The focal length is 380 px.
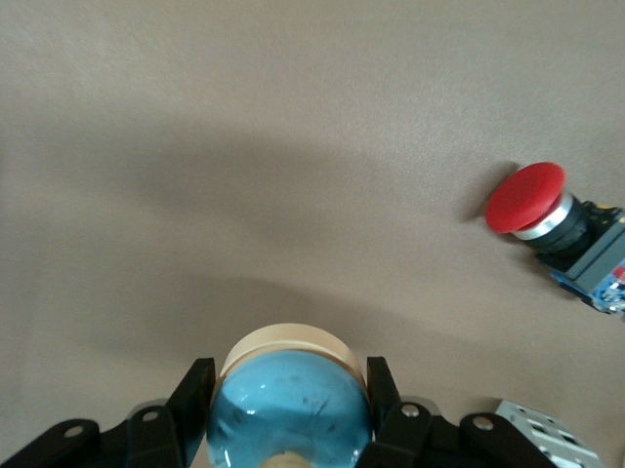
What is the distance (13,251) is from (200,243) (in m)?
0.106

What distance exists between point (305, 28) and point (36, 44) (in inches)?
5.17

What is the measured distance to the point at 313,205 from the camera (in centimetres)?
19.4

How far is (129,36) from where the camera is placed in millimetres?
180

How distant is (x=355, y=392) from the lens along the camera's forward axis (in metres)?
0.131

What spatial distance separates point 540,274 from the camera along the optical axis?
19.6cm

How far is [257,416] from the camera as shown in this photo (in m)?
0.122

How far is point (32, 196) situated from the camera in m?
0.199

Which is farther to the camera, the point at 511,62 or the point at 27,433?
the point at 27,433

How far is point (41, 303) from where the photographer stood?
0.212 metres

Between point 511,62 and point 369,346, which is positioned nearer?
point 511,62

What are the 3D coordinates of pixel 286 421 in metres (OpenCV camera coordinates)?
(-0.009, 0.060, 0.121)

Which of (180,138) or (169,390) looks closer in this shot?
(180,138)

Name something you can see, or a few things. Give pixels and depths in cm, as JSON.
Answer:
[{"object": "bell", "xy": [290, 409], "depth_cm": 12.2}, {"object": "red mushroom button", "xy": [527, 200], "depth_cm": 16.2}]

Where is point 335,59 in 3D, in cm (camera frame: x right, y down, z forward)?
(1.0, -8.3, 17.9)

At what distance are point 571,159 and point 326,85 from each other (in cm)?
12.5

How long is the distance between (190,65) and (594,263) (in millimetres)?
207

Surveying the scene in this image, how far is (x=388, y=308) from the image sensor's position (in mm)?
203
